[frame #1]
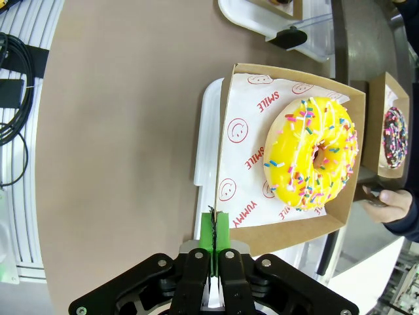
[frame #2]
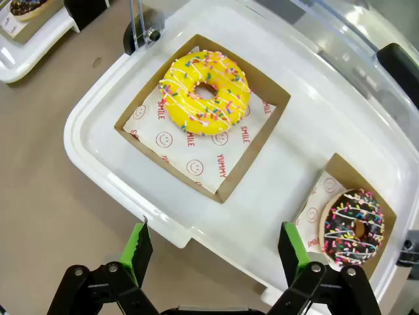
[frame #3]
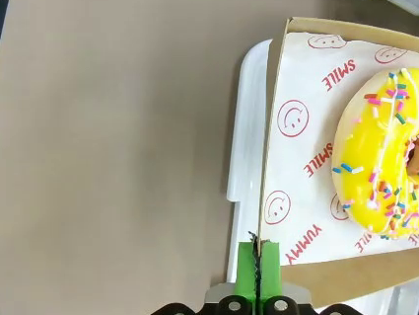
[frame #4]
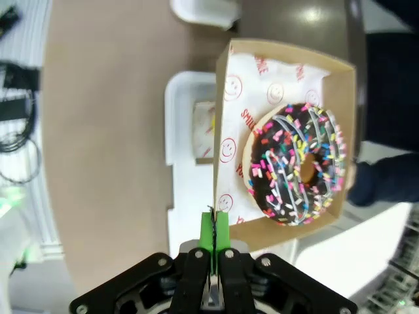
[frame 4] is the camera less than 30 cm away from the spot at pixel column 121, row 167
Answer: no
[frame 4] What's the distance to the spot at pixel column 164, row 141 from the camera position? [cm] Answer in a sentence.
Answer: The depth is 47.8 cm.
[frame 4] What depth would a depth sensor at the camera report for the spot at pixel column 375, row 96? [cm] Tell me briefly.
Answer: Approximately 53.2 cm.
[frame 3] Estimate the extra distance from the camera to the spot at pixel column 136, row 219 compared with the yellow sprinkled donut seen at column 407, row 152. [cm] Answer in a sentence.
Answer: The spot at pixel column 136, row 219 is farther by 21.0 cm.
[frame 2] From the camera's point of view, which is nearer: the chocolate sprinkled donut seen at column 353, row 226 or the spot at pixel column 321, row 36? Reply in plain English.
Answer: Going with the chocolate sprinkled donut seen at column 353, row 226.
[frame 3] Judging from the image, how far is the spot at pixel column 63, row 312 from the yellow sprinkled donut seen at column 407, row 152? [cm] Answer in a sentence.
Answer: It comes to 37.4 cm.
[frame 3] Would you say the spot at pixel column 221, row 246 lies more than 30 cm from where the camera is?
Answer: yes
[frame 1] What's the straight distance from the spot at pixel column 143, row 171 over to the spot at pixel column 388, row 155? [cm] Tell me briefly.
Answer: Roughly 37.3 cm in a straight line.
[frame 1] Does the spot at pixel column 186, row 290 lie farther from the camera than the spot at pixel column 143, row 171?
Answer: no
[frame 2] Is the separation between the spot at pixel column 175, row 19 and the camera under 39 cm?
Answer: yes
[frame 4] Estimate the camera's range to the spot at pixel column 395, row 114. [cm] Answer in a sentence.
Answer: Its depth is about 48.5 cm.
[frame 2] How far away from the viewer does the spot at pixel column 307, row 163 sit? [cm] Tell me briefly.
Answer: Depth: 27.0 cm.
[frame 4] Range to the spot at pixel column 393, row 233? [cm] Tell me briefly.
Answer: Around 117.3 cm.
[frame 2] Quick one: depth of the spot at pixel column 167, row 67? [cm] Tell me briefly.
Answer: Estimated at 23.9 cm.
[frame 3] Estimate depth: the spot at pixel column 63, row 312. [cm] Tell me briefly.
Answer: Roughly 35.5 cm.
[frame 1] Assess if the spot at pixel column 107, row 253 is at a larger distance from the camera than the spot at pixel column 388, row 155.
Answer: yes
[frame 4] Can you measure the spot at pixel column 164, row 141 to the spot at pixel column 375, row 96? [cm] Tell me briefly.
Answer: Somewhere around 57.6 cm.
